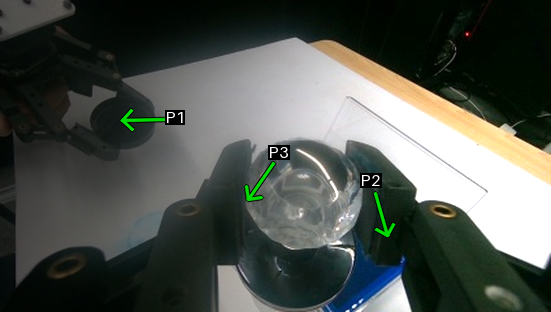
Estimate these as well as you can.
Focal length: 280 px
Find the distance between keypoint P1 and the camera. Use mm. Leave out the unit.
254

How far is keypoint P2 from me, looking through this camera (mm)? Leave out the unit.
80

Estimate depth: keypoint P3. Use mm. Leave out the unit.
87

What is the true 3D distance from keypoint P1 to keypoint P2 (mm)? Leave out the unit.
249

